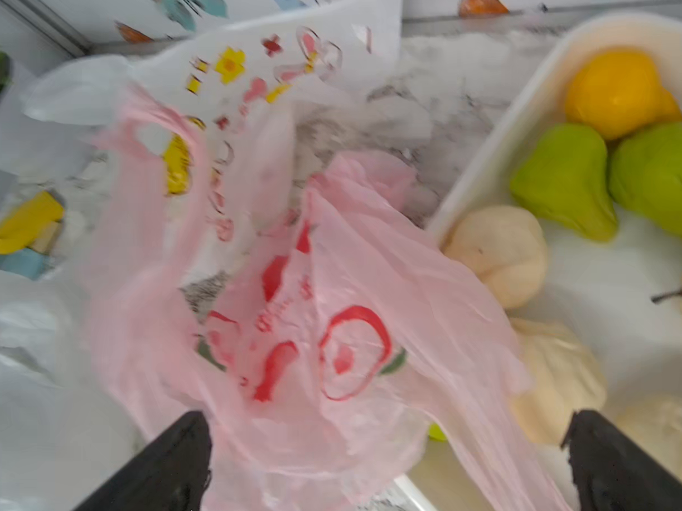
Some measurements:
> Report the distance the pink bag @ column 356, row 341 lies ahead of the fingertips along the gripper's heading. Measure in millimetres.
97 mm.
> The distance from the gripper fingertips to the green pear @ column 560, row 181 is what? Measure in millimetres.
232 mm.
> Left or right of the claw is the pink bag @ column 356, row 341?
Left.
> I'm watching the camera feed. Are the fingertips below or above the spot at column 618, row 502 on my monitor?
Above.
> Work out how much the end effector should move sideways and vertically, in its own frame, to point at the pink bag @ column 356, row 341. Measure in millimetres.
14 mm to the left, then 62 mm down.
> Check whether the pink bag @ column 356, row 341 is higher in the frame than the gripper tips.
Yes.
